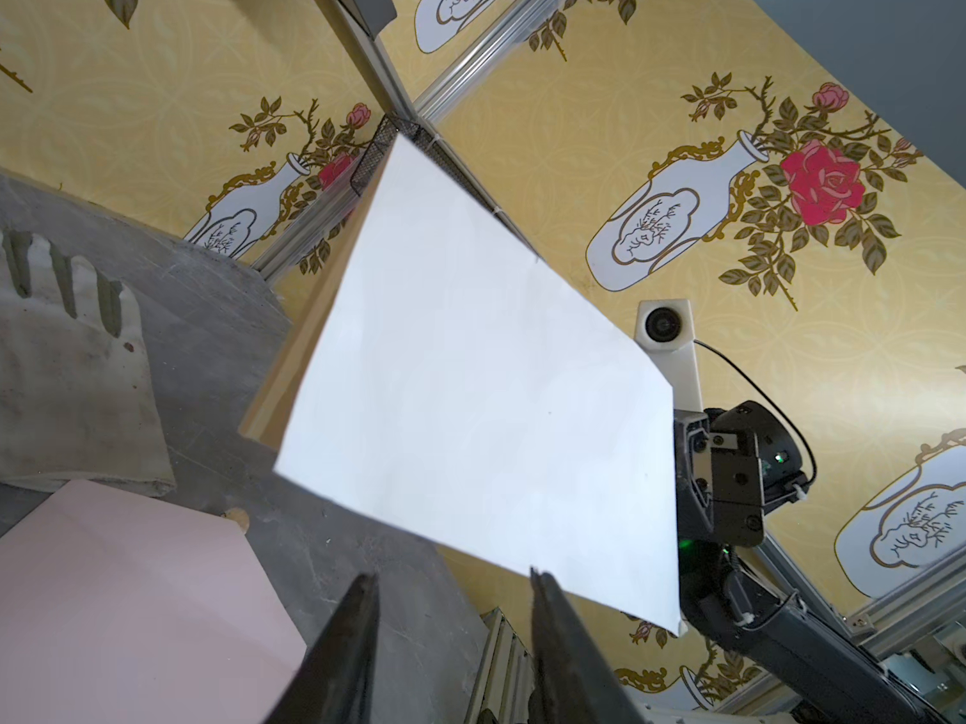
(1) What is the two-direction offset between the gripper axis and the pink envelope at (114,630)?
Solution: 20.7cm left and 17.5cm down.
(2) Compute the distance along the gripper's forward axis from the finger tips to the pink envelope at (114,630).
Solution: 10.2cm.
